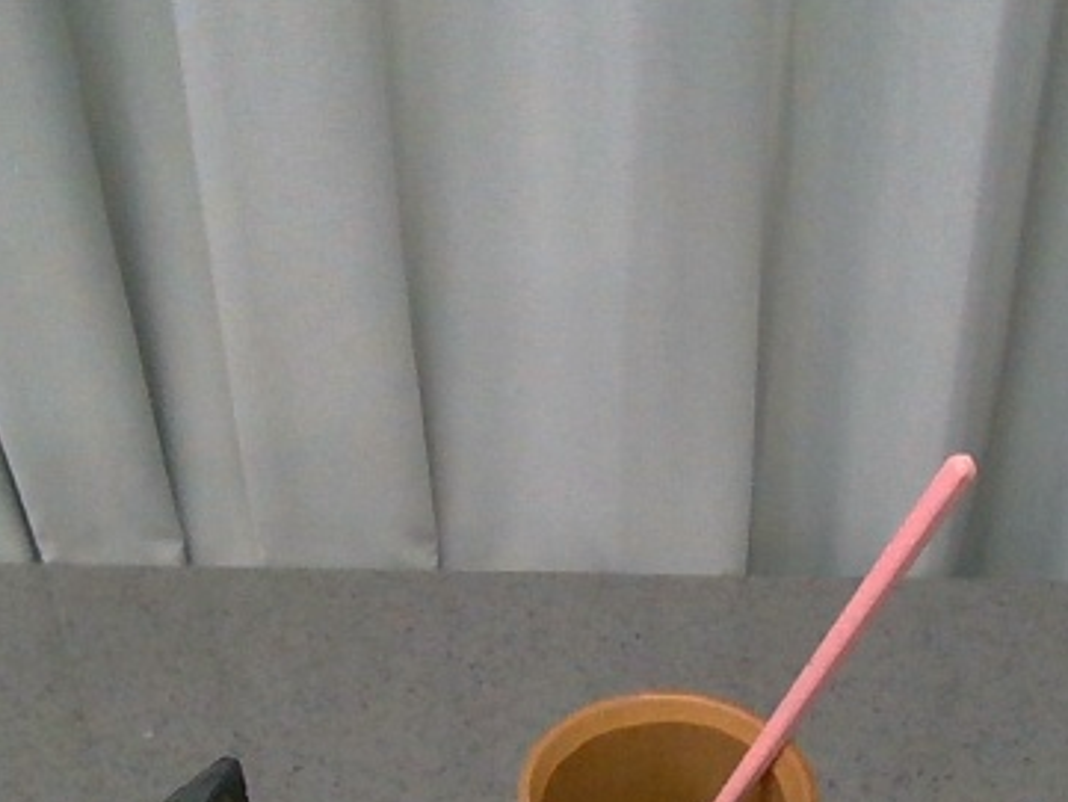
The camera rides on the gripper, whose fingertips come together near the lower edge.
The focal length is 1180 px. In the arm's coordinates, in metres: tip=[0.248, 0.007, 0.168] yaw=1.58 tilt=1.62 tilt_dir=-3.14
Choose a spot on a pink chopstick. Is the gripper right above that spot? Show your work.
Pink chopstick: at (835, 646)
Spot straight below the gripper: below the image
Gap right in the image ~ 0.048 m
Gap up in the image ~ 0.184 m
Image right, in the arm's axes = (cos(yaw), sin(yaw)) = (cos(1.58), sin(1.58)) = (-0.009, 1.000)
Image up, in the arm's axes = (-sin(yaw), cos(yaw)) = (-1.000, -0.009)
Move = gap right * image right + gap up * image up = 0.048 * (-0.009, 1.000) + 0.184 * (-1.000, -0.009) = (-0.184, 0.046) m
Goal = tip + move = (0.248, 0.007) + (-0.184, 0.046) = (0.064, 0.053) m
Length of the move = sqrt((-0.184)**2 + 0.046**2) = 0.190 m
Lined up (within 0.02 m)? 0.190 >= 0.02, so no
